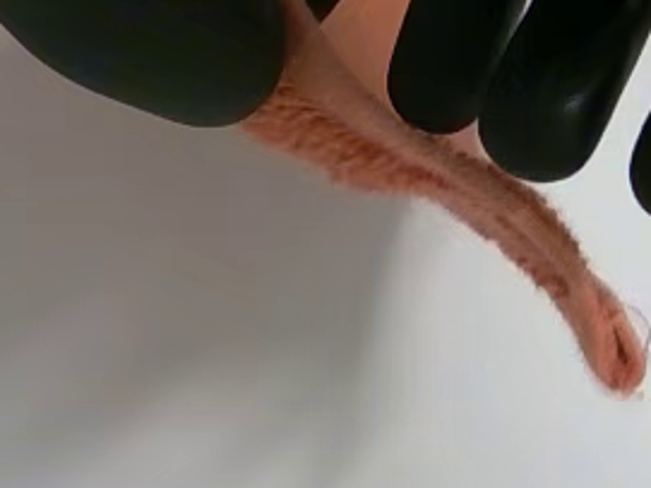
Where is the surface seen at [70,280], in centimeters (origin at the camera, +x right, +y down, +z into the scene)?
(-5.5, 0.8, 21.1)

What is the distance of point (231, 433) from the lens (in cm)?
22.5

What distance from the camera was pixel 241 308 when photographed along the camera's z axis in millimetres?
234

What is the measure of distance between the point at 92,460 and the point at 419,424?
90 mm

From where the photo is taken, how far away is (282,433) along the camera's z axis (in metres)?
0.233

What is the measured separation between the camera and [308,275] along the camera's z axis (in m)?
0.247

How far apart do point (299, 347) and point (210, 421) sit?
0.101 ft

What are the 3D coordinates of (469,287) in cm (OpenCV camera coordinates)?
(4.3, 1.3, 28.1)

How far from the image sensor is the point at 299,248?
248 mm

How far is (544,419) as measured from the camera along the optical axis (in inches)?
11.28

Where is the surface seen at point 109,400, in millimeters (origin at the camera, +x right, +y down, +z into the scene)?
(-46, 34, 211)

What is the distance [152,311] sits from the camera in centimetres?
22.0

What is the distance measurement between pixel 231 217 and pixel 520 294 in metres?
0.102

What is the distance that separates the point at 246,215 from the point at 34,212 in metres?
0.053

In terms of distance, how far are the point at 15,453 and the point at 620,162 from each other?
0.241 m

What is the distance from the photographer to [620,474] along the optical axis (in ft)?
0.991

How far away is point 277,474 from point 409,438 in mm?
42

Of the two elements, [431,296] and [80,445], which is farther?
[431,296]

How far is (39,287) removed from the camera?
207mm
